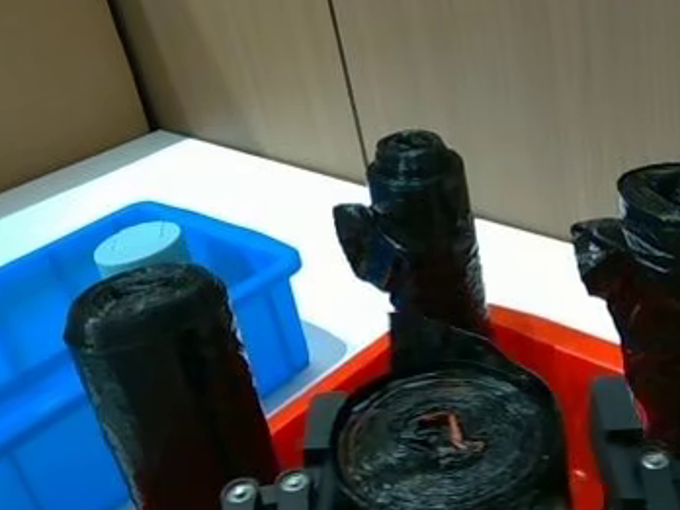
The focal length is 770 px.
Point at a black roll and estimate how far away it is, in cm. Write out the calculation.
Pixel: (153, 342)
Edges: (121, 471), (262, 412)
Span in pixels = sqrt((262 - 121)**2 + (471 - 412)**2) = 153 px
Real span ~ 4.3 cm
Distance = focal length * real span / span in pixels = 770 * 4.3 / 153 = 21.6 cm
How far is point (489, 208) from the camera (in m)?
0.59
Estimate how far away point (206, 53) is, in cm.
78.9
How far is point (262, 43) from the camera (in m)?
0.71
